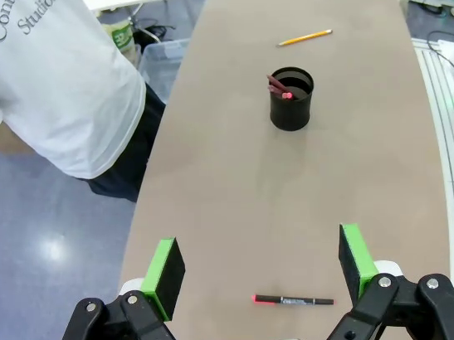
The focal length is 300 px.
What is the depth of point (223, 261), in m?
0.491
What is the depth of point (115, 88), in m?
0.676
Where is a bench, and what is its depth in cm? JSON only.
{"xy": [238, 200], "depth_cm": 54.0}
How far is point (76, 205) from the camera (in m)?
1.563
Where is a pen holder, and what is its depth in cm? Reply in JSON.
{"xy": [291, 104], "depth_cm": 52.3}
